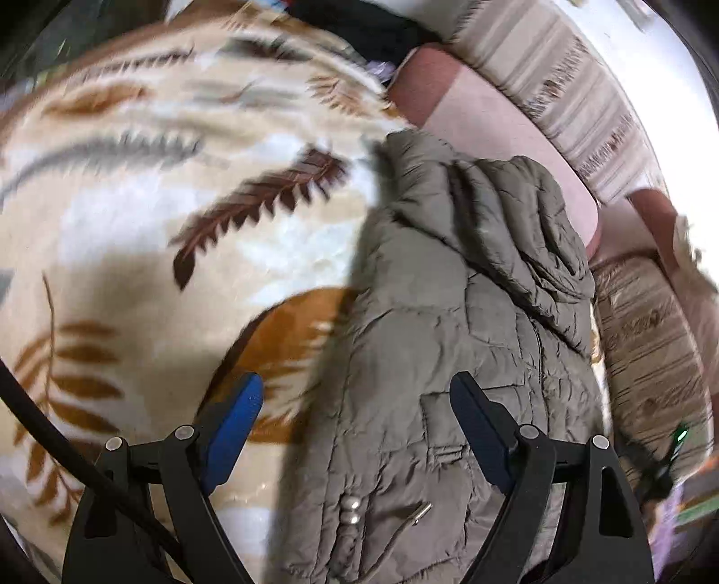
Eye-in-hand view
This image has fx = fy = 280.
- From where this photo was taken, how far away is the spot at (440, 439)?
- 16.5cm
- Compared with the spot at (130, 369), is the spot at (259, 210) closer to the camera?
- no
- Along the viewing direction, how far away is the spot at (187, 395)?
- 12.1cm
- is the spot at (380, 371) more distant from the lens than the spot at (570, 241)
- no
